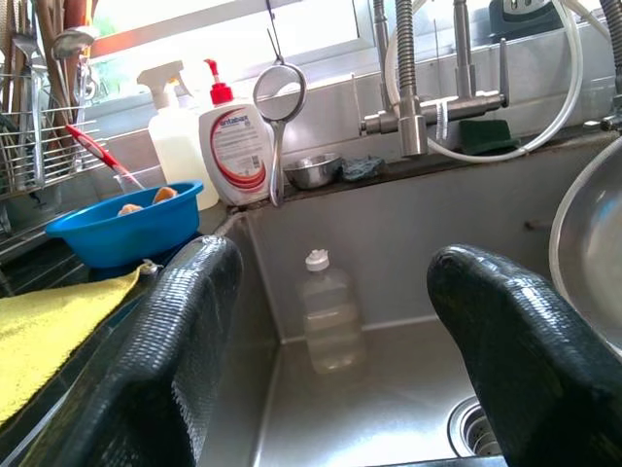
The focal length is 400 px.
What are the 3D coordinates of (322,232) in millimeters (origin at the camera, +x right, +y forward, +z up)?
(10, 541, -3)

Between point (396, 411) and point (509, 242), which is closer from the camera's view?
point (396, 411)

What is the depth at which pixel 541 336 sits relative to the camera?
0.062 meters

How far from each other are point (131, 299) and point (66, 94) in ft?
1.120

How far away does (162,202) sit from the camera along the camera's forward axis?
37.7 cm

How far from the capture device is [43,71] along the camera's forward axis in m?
0.460

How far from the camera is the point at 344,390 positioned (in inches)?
19.34

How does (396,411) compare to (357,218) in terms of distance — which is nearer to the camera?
(396,411)

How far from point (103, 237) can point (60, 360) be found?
15.8 centimetres

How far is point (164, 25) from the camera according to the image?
21.51 inches

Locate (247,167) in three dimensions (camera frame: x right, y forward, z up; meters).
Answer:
(-0.090, 0.516, 0.083)

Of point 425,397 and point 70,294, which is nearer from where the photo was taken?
point 70,294

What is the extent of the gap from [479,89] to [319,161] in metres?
0.228

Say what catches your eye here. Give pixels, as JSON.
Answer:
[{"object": "clear plastic bottle", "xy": [328, 311]}]

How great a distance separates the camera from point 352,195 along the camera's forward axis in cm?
52.1

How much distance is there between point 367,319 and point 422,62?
0.369 meters

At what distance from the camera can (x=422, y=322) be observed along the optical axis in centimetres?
57.3

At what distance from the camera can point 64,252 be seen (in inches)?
19.27
